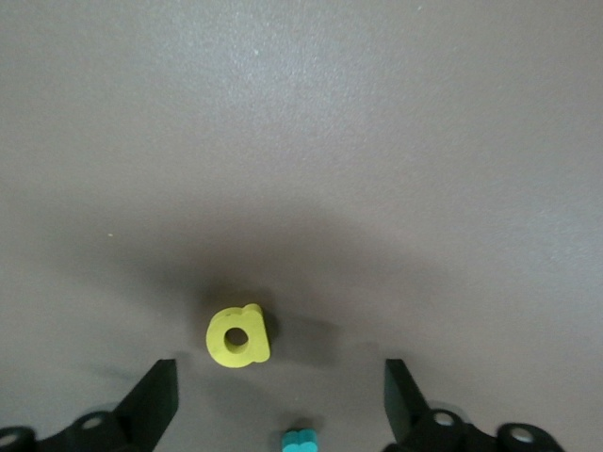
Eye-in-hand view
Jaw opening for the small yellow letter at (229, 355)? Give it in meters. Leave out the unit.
0.024
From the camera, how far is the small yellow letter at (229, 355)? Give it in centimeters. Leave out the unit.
15.0
